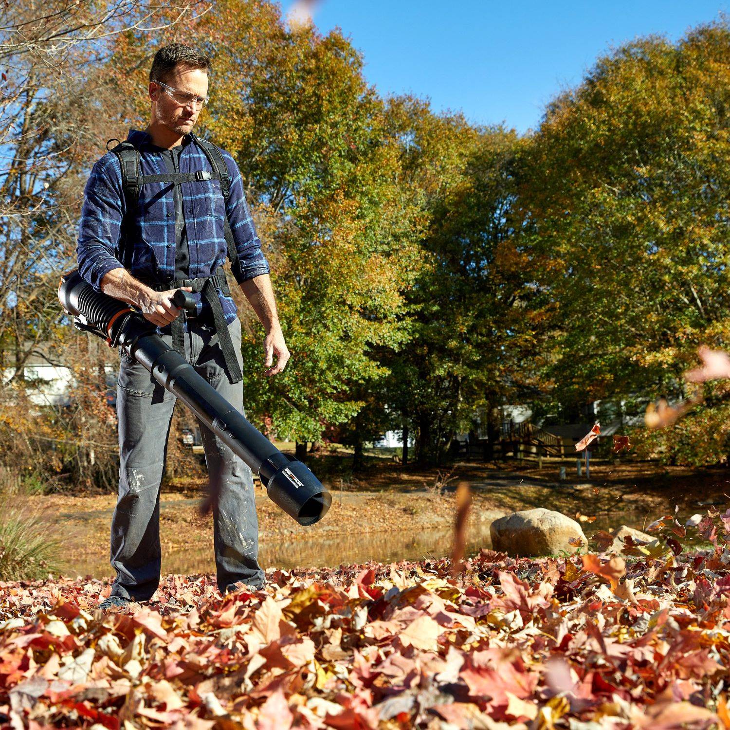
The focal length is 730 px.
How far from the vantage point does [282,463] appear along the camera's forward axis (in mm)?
2303

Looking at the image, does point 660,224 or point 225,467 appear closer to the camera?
point 225,467

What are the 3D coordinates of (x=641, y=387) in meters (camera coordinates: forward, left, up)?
(18.88, -7.16, -0.57)

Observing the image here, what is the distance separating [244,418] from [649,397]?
17786 millimetres

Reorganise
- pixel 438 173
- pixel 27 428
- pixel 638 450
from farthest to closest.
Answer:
pixel 438 173
pixel 638 450
pixel 27 428

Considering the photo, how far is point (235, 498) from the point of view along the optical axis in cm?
323

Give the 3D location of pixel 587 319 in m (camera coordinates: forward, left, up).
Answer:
(19.05, -5.82, 1.18)

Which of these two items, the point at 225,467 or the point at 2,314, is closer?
the point at 225,467

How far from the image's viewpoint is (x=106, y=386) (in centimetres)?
1438

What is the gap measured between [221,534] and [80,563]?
10650mm

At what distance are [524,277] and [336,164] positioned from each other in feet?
26.5

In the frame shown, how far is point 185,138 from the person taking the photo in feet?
11.1

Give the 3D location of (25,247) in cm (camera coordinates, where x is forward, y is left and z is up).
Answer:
(1279, 595, 206)

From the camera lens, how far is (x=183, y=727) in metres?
1.37

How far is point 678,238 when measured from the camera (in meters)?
17.4

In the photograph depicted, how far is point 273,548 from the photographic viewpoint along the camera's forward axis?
14219 millimetres

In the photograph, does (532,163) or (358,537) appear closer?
(358,537)

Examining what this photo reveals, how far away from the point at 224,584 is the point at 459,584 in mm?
1057

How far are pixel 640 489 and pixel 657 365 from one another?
397 cm

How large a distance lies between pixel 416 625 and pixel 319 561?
10.3 meters

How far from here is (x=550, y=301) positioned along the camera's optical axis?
2452 centimetres

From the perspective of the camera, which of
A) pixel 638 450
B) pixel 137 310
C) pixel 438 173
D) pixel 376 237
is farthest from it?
pixel 438 173

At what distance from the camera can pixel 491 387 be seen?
1000 inches
